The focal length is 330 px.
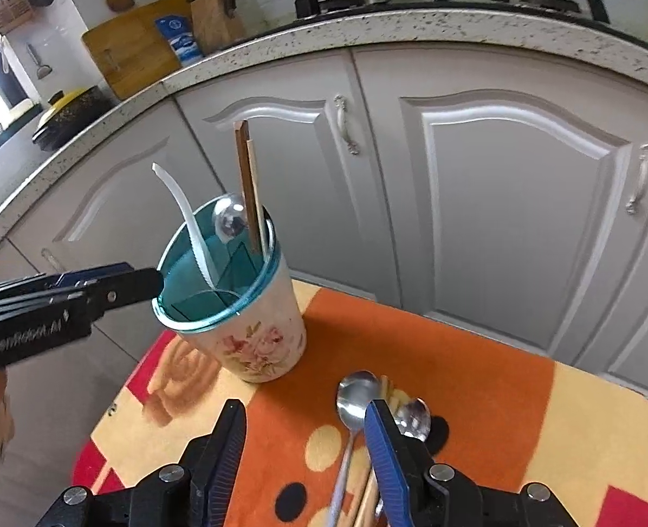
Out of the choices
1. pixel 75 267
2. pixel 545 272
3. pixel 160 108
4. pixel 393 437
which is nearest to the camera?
pixel 393 437

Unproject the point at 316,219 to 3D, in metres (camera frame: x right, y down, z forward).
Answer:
(-0.017, -0.098, 0.745)

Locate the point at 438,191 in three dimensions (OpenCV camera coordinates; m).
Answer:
(0.186, -0.122, 0.520)

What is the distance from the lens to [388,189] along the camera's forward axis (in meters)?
0.576

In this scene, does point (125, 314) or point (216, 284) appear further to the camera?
point (125, 314)

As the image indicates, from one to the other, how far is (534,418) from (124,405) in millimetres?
443

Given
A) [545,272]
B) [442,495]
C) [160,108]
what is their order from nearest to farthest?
[442,495]
[545,272]
[160,108]

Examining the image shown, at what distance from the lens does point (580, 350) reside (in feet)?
1.754

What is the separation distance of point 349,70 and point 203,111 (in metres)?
0.364

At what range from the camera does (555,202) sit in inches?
15.68

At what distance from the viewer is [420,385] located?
26.9 centimetres

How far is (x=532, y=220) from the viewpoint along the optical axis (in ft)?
1.455

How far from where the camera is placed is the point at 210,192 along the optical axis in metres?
0.814

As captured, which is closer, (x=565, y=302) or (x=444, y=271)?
(x=565, y=302)

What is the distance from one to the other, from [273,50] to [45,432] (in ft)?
2.938

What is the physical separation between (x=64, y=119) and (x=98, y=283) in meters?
0.902

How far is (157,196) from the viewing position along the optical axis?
0.689 m

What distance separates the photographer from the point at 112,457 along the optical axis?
10.99 inches

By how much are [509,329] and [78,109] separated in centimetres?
122.5

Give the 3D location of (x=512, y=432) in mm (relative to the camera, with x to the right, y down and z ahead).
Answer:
(158, 128, 215)

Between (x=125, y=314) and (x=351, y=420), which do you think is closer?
(x=351, y=420)

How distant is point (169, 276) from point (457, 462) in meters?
0.296

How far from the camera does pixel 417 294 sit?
0.742 m
